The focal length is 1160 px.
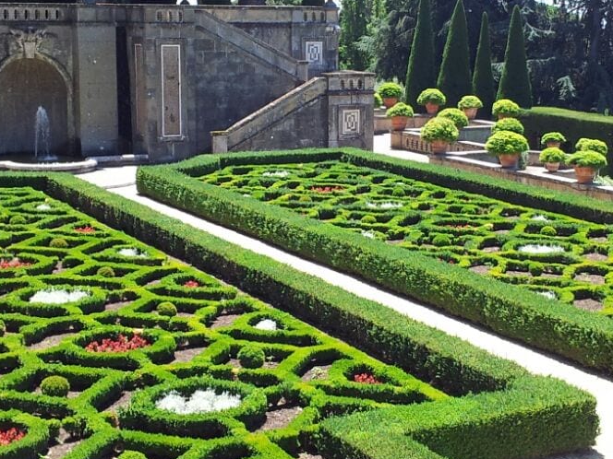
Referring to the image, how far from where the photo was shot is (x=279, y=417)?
10523 mm

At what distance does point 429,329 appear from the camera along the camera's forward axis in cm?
1233

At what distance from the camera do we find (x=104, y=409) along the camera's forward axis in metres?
10.6

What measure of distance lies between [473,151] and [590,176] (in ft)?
23.6

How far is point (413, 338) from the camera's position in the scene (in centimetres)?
1191

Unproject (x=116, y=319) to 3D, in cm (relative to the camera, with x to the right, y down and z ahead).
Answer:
(-211, 100, 1313)

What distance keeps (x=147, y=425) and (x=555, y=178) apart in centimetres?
1824

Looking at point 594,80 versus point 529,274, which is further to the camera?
point 594,80

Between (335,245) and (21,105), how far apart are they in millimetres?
18346

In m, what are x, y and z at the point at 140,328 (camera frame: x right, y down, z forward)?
(-1.80, 1.07, 12.76)

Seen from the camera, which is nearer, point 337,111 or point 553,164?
point 553,164

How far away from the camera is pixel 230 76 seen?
32.8m

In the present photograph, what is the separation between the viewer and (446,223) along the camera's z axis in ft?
62.3

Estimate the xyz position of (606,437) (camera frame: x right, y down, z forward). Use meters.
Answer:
(2.78, 1.92, 10.69)

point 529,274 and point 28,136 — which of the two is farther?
point 28,136

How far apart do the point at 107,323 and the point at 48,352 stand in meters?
1.22

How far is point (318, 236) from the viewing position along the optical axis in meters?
17.4

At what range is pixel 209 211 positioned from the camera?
2083 cm

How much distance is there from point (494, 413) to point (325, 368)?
8.67ft

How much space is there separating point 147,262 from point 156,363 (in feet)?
15.3

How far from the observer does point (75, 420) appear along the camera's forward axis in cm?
994

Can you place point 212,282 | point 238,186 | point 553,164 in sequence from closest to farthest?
point 212,282 → point 238,186 → point 553,164

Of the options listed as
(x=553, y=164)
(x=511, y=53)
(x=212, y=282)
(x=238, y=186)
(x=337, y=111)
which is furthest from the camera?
(x=511, y=53)
